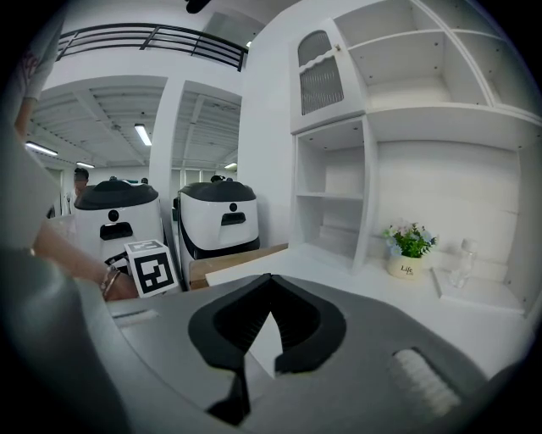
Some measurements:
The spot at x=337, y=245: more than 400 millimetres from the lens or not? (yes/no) Yes
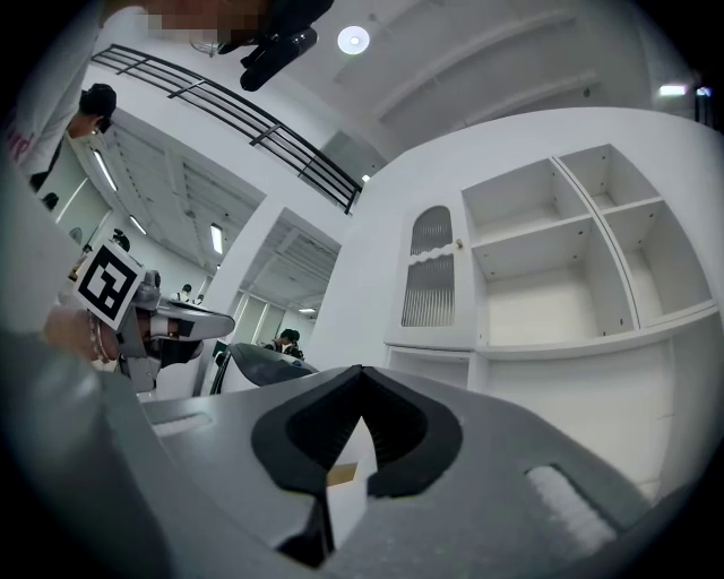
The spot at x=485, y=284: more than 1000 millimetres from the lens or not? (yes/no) No
